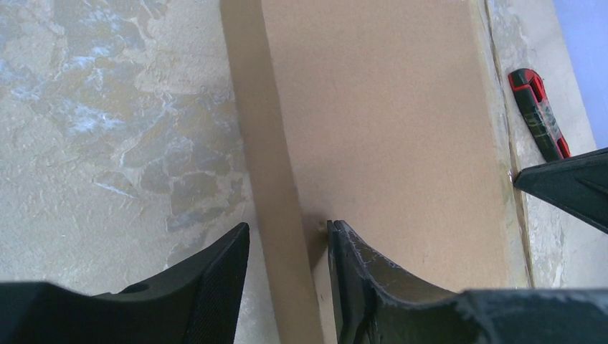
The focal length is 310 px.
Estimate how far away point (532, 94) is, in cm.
34.5
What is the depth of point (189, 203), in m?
0.18
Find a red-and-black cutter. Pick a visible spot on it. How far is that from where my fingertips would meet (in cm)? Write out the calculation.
Where the fingertips would meet: at (292, 225), depth ≈ 14.8 cm
Red-and-black cutter: at (526, 85), depth ≈ 34.3 cm
Ahead = object depth − fingertip depth = 34.3 − 14.8 = 19.5 cm
Right of the fingertips ≈ 25.3 cm
Down from the fingertips ≈ -12.5 cm
Total distance = √(ahead² + right² + down²) = √(19.5² + 25.3² + (-12.5)²) = 34.3 cm
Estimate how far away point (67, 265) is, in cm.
15.0
